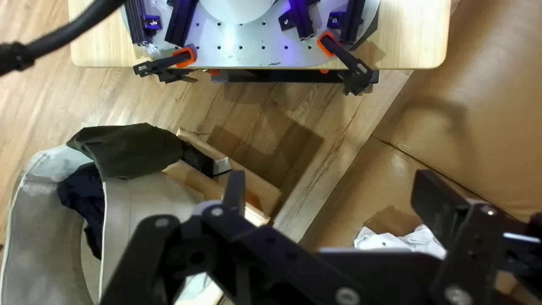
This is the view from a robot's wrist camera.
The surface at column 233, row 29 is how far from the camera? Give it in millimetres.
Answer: 539 millimetres
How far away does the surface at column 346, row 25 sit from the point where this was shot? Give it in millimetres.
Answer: 489 millimetres
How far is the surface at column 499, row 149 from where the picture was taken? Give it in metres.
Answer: 0.798 metres
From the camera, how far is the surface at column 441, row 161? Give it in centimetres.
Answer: 83.0 centimetres
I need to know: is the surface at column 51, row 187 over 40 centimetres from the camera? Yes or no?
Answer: yes
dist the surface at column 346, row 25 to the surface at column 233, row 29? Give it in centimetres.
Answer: 19.1 centimetres
